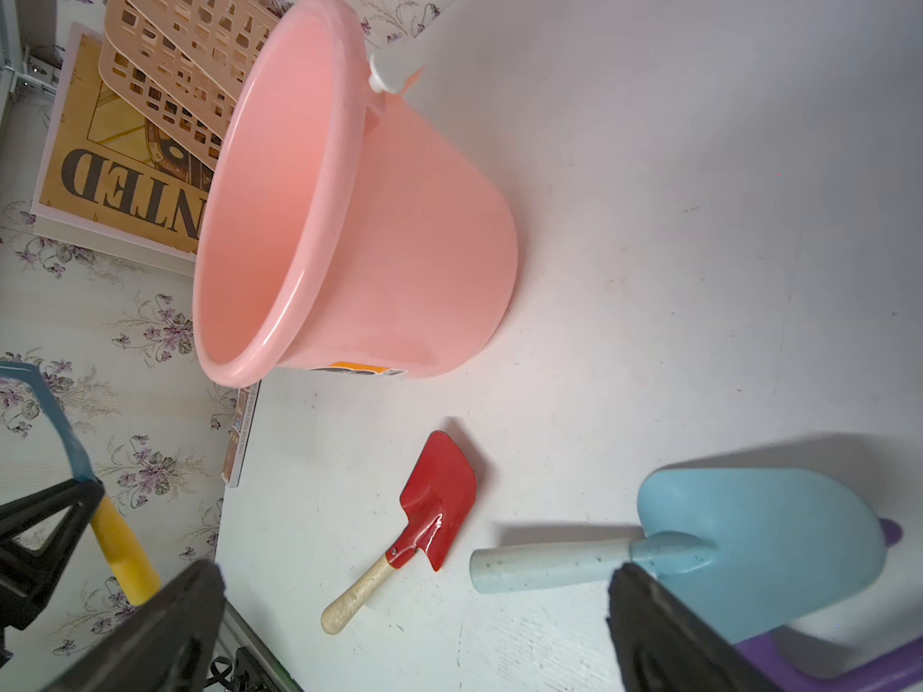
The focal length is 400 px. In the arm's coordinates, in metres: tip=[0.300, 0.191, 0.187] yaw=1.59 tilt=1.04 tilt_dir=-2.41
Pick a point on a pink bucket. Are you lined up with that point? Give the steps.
Pink bucket: pixel (356, 259)
Where the gripper would land if lowered straight down: (662, 520)
Offset right in the image ≈ -0.079 m
Offset up in the image ≈ 0.120 m
Image right, in the arm's axes = (cos(yaw), sin(yaw)) = (cos(1.59), sin(1.59)) = (-0.019, 1.000)
Image up, in the arm's axes = (-sin(yaw), cos(yaw)) = (-1.000, -0.019)
Move = offset right × image right + offset up × image up = -0.079 × (-0.019, 1.000) + 0.120 × (-1.000, -0.019) = (-0.118, -0.081) m
Target = tip + move = (0.300, 0.191) + (-0.118, -0.081) = (0.182, 0.110) m
Length of the move = √((-0.118)² + (-0.081)²) = 0.143 m
Lined up (within 0.02 m)? 0.143 ≥ 0.02, so no
